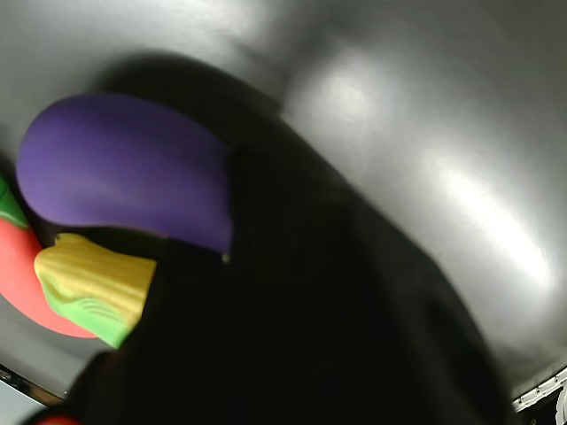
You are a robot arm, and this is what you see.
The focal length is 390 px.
[INFO] the point at column 422, row 234 vs the point at column 167, row 65 farther: the point at column 422, row 234
[INFO] the point at column 351, row 175 z distance from camera: 13.1cm
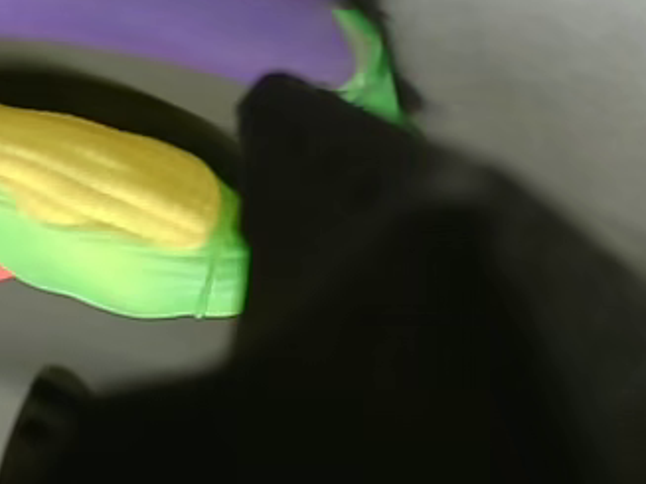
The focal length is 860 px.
[INFO] the point at column 465, row 95 vs the point at column 101, row 2 farther: the point at column 465, row 95
[INFO] the point at column 536, row 68 z distance from camera: 20.5cm
